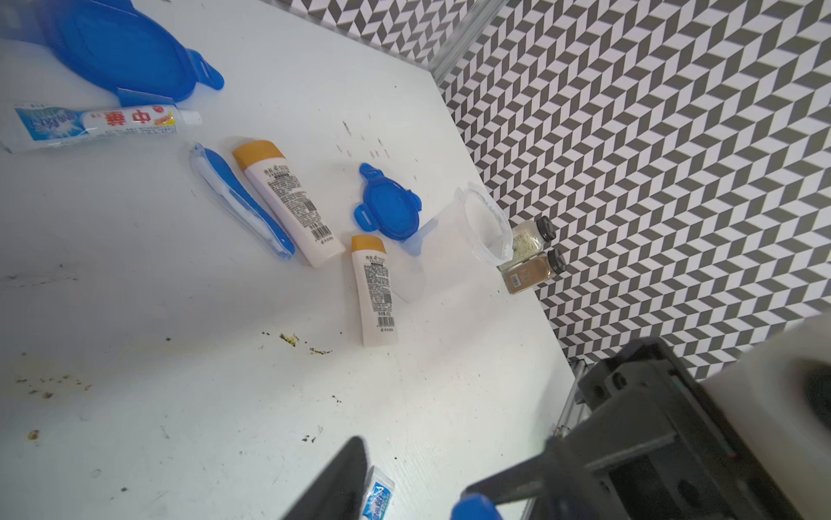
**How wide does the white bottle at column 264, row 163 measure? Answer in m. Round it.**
Just about 0.04 metres.

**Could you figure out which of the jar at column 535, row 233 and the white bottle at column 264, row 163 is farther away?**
Looks like the jar.

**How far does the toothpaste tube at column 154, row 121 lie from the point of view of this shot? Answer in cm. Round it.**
Estimated at 23 centimetres.

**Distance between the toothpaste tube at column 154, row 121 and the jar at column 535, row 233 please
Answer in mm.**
I get 471 millimetres.

